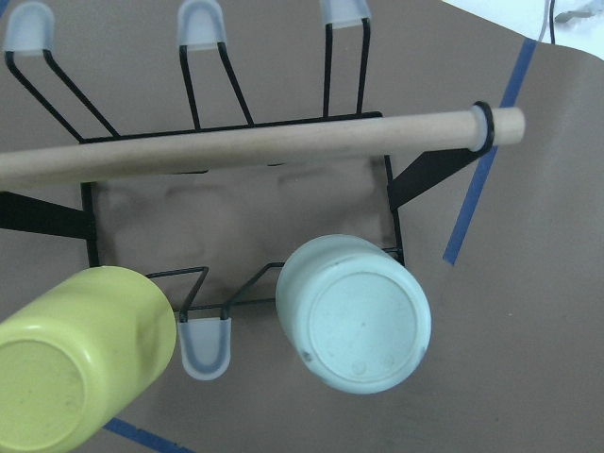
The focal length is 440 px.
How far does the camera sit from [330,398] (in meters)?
0.326

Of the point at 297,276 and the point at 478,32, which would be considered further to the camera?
the point at 478,32

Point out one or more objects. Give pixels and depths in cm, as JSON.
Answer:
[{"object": "green cup", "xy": [356, 314], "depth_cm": 17.9}, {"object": "yellow cup", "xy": [79, 359], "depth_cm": 16.9}, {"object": "rack", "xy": [411, 181], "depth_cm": 26.5}]

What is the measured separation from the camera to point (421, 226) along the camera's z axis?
0.338 m

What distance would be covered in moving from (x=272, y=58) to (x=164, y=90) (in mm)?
87

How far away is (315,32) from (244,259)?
18.7 cm

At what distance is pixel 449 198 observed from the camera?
1.116 ft

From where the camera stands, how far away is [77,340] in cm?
17.2

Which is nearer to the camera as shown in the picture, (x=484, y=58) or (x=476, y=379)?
(x=476, y=379)

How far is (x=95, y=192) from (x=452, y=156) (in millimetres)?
262

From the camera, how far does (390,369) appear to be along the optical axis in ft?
0.583

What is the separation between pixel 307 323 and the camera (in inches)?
7.01

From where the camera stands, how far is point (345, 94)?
34.6 cm

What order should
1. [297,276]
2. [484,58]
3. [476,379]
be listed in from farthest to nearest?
[484,58] > [476,379] > [297,276]

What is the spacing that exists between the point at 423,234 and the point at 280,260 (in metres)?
0.111

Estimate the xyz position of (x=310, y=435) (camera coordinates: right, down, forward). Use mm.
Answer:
(6, 152, 323)

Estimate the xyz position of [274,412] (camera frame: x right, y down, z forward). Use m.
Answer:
(-0.021, 0.136, 0.324)

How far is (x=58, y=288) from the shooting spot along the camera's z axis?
8.32 inches
